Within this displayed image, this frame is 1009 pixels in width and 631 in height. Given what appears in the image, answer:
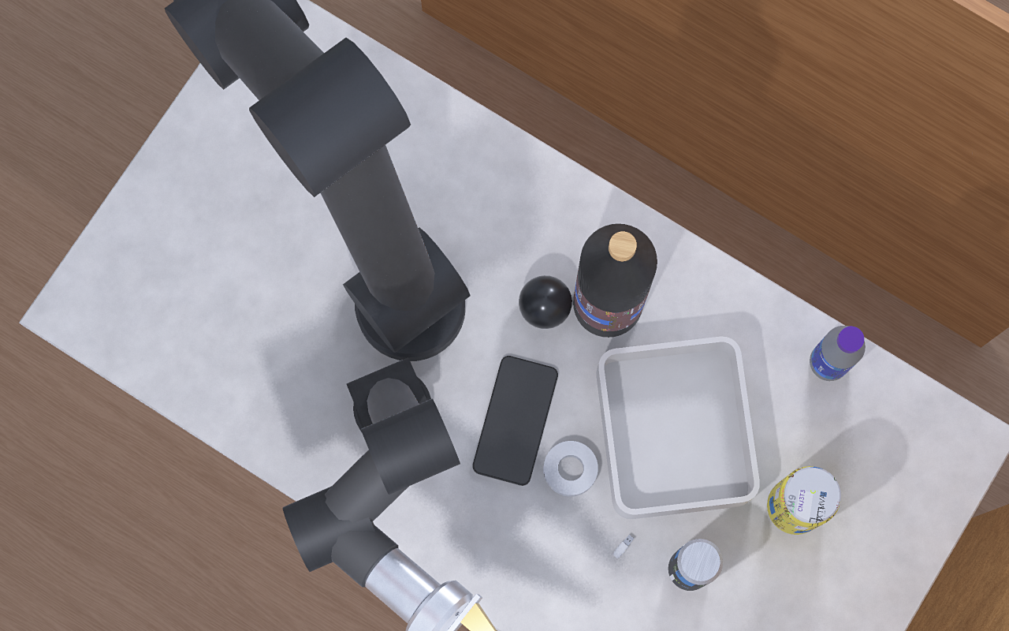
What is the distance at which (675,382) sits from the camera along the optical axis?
2.319 meters

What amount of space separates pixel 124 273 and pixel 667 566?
0.773m

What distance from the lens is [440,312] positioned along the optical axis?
2217mm

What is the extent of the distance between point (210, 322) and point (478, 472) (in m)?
0.388

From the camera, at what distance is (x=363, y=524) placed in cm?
192.0

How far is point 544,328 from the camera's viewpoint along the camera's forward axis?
7.556 ft

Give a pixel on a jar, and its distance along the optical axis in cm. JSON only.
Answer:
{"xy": [804, 500], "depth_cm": 215.1}

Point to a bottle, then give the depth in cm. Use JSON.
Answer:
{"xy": [837, 352], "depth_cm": 220.2}

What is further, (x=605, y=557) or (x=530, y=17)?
(x=530, y=17)

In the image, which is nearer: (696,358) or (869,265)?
(696,358)

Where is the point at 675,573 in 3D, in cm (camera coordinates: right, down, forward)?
(20.2, 30.4, 219.6)

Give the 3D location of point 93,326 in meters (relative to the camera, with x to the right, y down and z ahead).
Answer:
(-0.517, 0.013, 2.337)

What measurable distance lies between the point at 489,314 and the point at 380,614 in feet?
3.163

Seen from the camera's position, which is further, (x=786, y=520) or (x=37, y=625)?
(x=37, y=625)

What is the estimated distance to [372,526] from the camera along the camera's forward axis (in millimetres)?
1922

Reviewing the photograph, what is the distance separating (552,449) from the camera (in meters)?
2.286

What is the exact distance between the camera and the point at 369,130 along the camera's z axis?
1.734 metres

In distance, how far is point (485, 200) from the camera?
93.27 inches

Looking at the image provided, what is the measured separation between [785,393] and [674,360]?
0.145 meters
